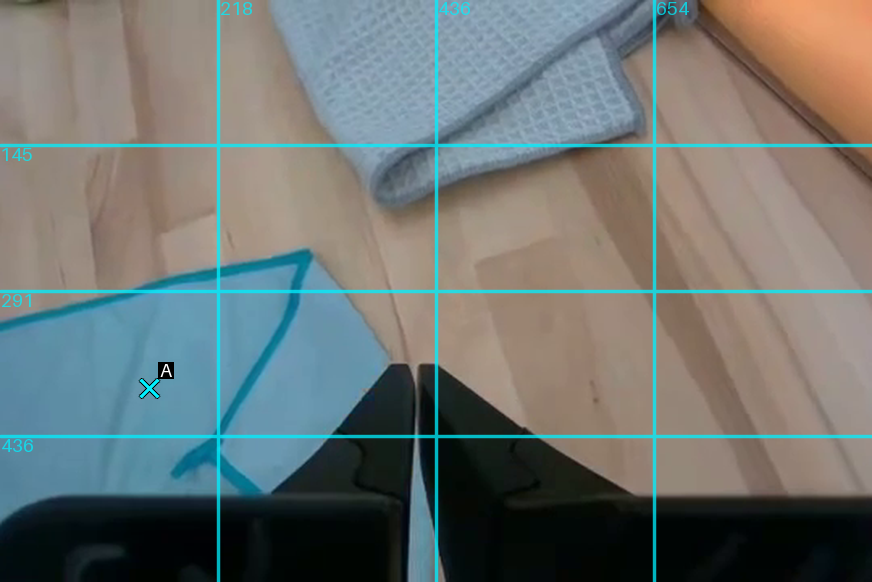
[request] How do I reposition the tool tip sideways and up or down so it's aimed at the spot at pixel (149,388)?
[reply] left by 0.141 m; down by 0.106 m
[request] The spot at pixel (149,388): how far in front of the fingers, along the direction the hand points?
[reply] roughly 0.173 m
